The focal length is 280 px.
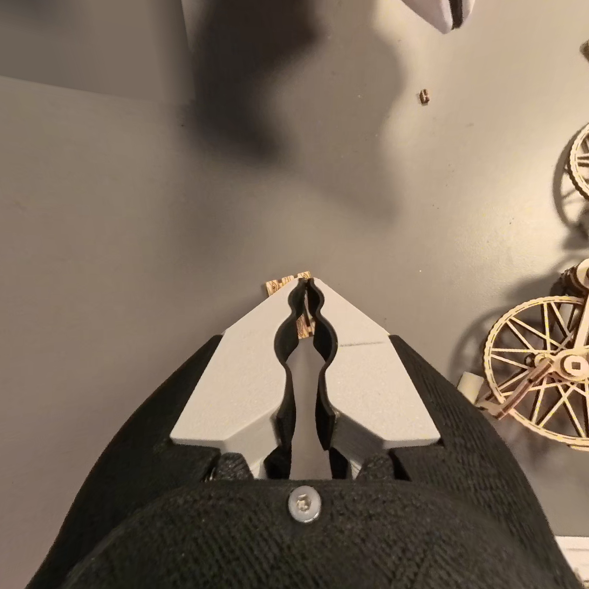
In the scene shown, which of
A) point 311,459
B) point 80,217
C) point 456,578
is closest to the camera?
point 456,578

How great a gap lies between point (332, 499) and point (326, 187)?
0.150m

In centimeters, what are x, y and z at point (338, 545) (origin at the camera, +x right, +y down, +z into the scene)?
(0.7, 4.0, 4.3)

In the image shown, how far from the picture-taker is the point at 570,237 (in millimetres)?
145

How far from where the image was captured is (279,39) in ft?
0.565

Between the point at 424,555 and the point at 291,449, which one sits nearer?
the point at 424,555

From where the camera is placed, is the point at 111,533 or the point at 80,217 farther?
the point at 80,217

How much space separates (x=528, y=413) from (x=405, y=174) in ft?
0.474

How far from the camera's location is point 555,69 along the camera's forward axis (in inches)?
6.04

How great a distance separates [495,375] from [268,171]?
16.8 centimetres

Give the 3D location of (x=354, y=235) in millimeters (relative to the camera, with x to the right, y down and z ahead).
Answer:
(34, -32, 158)

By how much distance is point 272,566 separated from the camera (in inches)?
1.62

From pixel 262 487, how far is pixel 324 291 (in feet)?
0.266

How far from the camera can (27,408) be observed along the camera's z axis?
0.168 metres

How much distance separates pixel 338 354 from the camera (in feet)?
0.285

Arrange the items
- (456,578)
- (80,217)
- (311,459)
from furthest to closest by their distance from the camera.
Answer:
(80,217)
(311,459)
(456,578)

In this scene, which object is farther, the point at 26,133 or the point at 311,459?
the point at 26,133

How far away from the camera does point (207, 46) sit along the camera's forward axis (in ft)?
0.580

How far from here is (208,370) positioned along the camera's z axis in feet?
0.272

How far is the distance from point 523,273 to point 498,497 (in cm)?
13.7

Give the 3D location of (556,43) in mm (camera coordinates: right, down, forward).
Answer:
(144, -136, 155)

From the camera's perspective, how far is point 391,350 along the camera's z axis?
8.8 cm

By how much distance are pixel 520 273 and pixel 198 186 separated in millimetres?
186
